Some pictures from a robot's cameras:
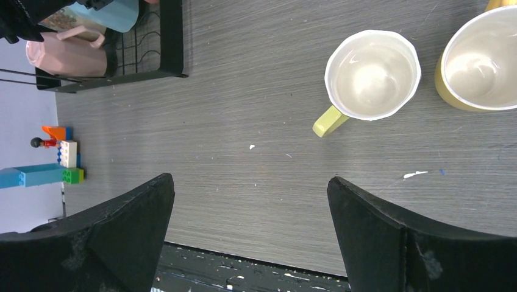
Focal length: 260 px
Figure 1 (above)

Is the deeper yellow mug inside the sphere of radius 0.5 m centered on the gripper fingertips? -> Yes.
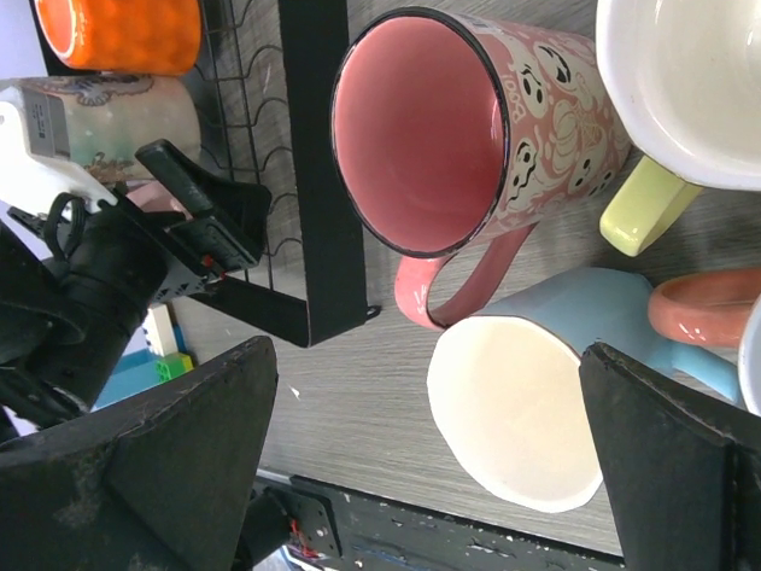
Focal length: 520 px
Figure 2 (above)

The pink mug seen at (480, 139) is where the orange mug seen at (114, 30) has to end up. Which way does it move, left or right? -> Right.
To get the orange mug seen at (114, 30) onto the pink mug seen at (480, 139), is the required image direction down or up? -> Down.
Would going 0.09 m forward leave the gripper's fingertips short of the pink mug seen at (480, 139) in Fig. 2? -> Yes.
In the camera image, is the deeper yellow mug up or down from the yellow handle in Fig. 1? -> Up.
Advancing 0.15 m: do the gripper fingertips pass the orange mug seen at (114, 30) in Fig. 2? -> No.
